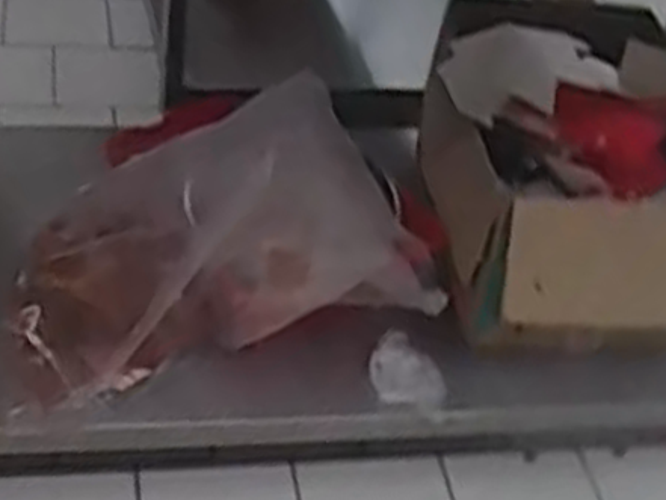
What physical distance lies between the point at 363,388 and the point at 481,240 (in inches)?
8.48

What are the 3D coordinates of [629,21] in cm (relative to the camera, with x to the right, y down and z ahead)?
(40.1, -30.8, 161.4)

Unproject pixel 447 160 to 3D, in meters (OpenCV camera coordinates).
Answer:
(0.132, -0.102, 1.360)

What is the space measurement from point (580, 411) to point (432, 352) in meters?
0.213

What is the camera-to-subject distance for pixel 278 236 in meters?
1.256

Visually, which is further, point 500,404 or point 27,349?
point 500,404

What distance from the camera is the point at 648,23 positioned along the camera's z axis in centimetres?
161.0

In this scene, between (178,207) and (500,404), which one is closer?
(178,207)

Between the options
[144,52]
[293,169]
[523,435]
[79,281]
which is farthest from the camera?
[144,52]

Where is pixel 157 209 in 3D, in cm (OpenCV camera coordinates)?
(-19.3, -4.5, 128.9)

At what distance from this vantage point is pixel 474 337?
1.392m

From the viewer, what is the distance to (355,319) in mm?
1339

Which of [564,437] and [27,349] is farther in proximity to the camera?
[564,437]

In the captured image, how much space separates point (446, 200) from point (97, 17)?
93.5 cm

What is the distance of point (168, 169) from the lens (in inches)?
49.62

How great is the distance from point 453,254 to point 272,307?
22.6cm

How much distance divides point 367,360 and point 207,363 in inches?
7.71

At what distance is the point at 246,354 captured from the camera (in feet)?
4.306

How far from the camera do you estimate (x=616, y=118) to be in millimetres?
1405

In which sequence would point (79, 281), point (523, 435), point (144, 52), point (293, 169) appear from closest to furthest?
1. point (293, 169)
2. point (79, 281)
3. point (523, 435)
4. point (144, 52)

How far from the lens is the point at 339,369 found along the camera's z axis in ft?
4.357

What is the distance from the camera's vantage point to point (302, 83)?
3.696ft

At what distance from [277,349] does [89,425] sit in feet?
0.729
